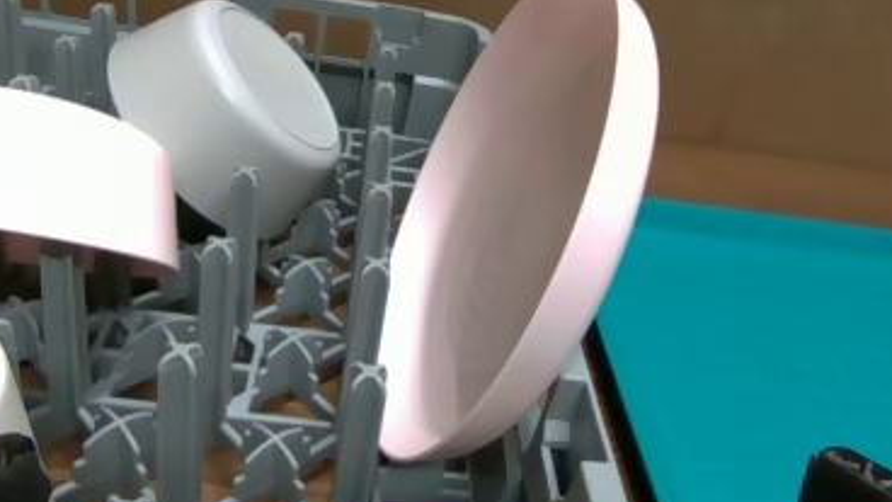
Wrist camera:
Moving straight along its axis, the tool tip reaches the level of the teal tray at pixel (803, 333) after 29 centimetres.
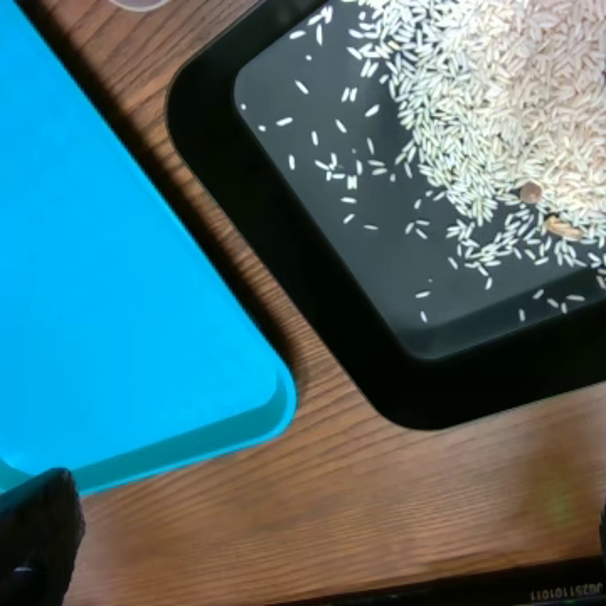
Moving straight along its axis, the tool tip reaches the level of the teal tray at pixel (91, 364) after 22 centimetres.
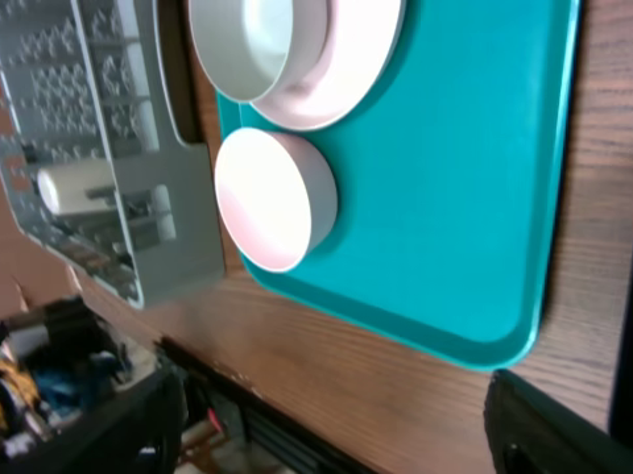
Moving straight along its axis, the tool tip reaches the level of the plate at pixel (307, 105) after 27 centimetres.
